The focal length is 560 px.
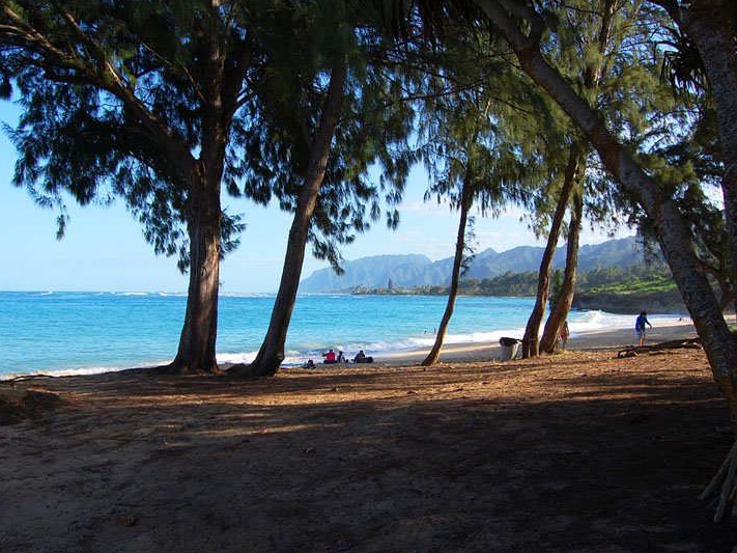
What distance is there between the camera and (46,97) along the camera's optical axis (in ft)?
31.8

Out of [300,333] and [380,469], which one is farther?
[300,333]

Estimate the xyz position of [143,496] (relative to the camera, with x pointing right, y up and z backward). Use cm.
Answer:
(-133, -130, -328)

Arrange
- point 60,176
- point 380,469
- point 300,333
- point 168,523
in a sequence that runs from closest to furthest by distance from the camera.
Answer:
point 168,523 → point 380,469 → point 60,176 → point 300,333

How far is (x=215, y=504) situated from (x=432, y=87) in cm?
697

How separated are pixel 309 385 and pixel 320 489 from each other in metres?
4.81

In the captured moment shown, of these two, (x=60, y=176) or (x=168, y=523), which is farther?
(x=60, y=176)

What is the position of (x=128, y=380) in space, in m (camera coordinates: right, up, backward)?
(-3.75, -1.61, -8.64)

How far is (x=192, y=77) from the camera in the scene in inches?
365

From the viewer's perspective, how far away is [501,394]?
5.74 m

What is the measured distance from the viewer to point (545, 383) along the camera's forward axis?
6.50 m

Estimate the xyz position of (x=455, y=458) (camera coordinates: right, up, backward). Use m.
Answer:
(0.55, -1.14, -3.57)

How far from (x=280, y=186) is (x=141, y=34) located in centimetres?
378

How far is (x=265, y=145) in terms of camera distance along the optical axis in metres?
11.0

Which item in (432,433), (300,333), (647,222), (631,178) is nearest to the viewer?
(631,178)

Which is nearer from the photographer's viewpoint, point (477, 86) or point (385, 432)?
point (385, 432)

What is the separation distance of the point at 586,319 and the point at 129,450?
46.7 m

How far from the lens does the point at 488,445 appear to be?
12.4ft

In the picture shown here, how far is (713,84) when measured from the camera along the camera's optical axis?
83.8 inches

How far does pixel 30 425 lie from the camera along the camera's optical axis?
5.02 m

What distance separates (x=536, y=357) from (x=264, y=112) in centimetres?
731

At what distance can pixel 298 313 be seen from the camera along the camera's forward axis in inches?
2321

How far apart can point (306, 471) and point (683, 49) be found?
356 centimetres
